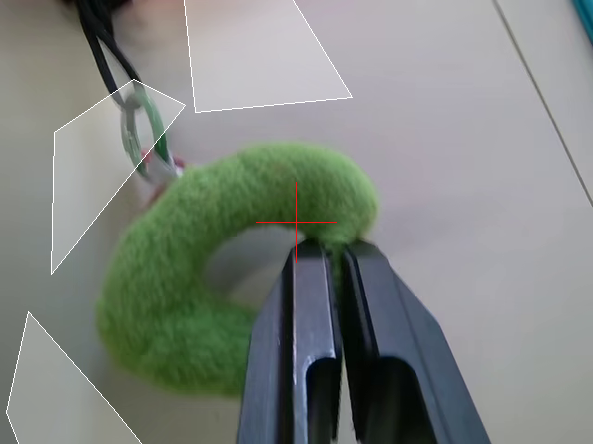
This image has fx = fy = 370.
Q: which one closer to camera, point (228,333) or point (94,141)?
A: point (228,333)
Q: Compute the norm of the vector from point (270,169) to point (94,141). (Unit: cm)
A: about 5.8 centimetres
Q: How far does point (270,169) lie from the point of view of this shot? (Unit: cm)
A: about 8.9 centimetres
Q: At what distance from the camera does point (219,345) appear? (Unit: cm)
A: about 8.0 centimetres
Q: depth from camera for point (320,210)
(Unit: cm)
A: about 9.1 centimetres
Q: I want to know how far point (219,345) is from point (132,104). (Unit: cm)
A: about 7.5 centimetres
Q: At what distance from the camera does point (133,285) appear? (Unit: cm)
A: about 7.7 centimetres
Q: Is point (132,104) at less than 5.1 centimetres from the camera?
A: nope
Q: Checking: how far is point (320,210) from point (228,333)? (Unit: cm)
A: about 3.6 centimetres
